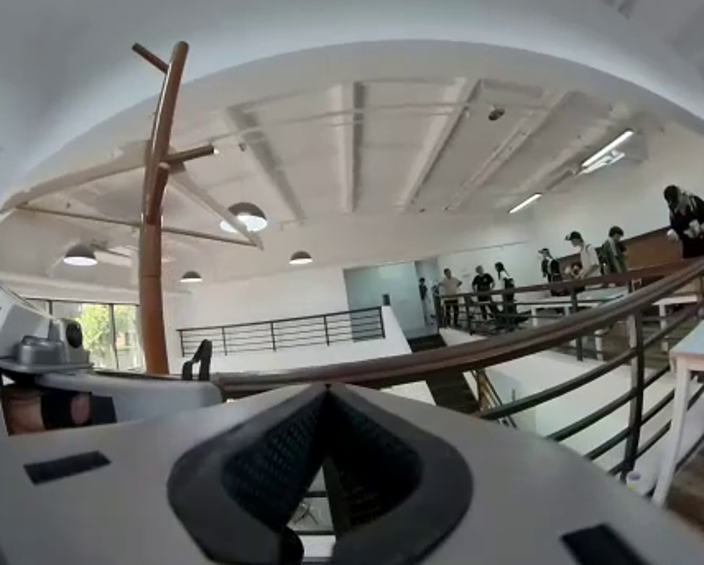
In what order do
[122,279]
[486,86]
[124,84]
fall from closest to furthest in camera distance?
[124,84] < [486,86] < [122,279]

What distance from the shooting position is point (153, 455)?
0.134ft

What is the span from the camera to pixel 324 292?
19.958 feet

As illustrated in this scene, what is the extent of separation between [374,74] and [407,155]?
3.521 meters

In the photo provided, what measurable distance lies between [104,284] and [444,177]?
273.90 inches

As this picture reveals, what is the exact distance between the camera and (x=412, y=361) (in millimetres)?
708

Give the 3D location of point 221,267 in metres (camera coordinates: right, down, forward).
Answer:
(-3.345, -0.349, 5.849)

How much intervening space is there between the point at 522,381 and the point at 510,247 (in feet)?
12.775

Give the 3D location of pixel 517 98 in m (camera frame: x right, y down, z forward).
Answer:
(2.284, -2.403, 2.525)

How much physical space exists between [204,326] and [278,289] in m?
2.300

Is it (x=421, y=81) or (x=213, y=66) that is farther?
(x=421, y=81)

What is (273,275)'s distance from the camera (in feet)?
19.891

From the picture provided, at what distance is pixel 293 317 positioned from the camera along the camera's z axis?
19.800 feet

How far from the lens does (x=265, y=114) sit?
8.749 ft

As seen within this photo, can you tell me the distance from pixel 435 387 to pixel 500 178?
437.4 centimetres

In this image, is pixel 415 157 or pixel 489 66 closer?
pixel 489 66

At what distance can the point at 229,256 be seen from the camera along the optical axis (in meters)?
5.838

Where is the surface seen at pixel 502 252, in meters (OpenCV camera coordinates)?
(3.962, -0.725, 6.048)

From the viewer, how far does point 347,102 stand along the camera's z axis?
105.44 inches

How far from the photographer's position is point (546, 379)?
9.431 feet

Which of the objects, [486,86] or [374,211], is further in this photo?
[374,211]

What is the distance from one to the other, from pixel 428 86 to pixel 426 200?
10.386 feet

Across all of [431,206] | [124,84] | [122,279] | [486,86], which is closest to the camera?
[124,84]
